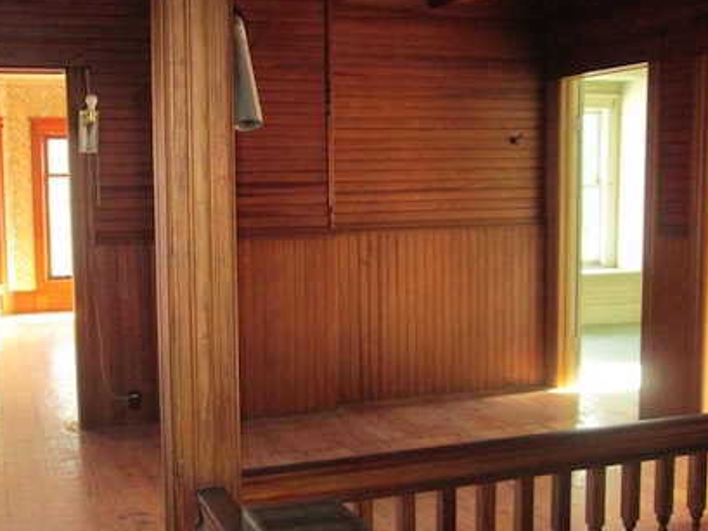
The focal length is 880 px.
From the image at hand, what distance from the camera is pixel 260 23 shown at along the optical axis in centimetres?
548

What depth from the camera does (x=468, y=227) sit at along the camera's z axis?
20.4ft

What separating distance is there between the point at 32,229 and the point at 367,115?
5.68 m

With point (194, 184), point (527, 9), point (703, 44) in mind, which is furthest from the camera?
point (527, 9)

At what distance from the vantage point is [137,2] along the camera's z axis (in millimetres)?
5318

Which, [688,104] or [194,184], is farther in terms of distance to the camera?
[688,104]

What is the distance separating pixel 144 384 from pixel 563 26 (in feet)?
12.1

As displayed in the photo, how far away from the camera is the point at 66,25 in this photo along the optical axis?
5.17 meters

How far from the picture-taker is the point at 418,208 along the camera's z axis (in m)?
6.07

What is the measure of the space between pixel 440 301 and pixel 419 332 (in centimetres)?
26

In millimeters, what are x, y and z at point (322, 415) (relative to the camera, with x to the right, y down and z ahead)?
(-205, 980, 5728)

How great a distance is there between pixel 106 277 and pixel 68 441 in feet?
3.35

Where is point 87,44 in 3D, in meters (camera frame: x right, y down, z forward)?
(-1.60, -1.33, 5.22)

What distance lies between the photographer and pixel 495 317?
20.9 feet

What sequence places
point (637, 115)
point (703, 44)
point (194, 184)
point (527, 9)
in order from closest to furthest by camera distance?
point (194, 184) < point (703, 44) < point (527, 9) < point (637, 115)

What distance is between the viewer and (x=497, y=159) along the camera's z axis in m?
6.29

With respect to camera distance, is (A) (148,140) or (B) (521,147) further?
(B) (521,147)

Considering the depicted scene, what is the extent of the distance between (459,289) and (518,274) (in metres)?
0.49

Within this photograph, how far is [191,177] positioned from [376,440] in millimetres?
3543

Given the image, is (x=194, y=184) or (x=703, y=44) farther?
(x=703, y=44)

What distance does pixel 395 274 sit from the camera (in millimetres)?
6025

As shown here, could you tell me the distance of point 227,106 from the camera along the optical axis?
75.8 inches

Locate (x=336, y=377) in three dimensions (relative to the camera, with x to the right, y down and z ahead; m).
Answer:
(-0.12, 0.75, 5.87)
